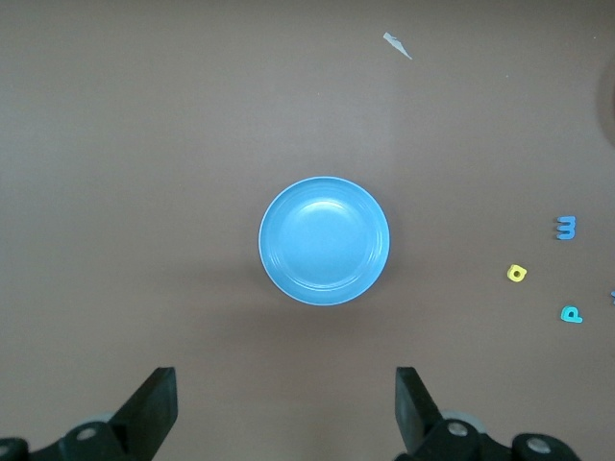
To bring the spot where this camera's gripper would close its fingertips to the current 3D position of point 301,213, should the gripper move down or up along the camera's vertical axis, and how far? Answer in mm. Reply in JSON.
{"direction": "up", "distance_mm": 95}

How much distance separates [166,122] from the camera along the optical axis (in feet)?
1.838

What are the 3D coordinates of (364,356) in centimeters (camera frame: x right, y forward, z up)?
(8.9, 60.8, -20.0)

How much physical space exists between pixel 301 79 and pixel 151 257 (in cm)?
36.0

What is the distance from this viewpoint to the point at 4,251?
582mm

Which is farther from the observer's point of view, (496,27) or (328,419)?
(328,419)

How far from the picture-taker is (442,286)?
596 millimetres

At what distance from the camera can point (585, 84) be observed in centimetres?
56.0

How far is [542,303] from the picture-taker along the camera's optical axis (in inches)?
23.67

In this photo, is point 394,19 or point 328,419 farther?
point 328,419

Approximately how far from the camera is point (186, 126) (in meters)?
0.561

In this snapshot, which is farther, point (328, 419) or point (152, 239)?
point (328, 419)

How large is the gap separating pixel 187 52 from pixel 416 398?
0.578 m

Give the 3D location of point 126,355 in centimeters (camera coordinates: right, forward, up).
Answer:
(-30.1, 60.4, -19.8)

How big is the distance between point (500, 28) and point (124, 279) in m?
0.692

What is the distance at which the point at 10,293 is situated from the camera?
0.590 metres

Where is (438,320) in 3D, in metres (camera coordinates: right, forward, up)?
(0.208, 0.602, -0.139)

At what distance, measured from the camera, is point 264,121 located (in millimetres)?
562

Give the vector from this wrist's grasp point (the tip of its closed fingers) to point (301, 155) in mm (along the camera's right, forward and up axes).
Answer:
(-4, 404, 184)

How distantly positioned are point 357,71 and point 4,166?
55.8 centimetres

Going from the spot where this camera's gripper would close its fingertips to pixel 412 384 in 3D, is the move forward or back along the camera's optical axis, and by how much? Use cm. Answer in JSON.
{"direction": "back", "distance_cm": 3.3}

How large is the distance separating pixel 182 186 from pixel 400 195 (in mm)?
337

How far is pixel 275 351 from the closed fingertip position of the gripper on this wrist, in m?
0.462

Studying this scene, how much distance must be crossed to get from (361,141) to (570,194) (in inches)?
13.38

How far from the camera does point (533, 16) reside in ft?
1.796
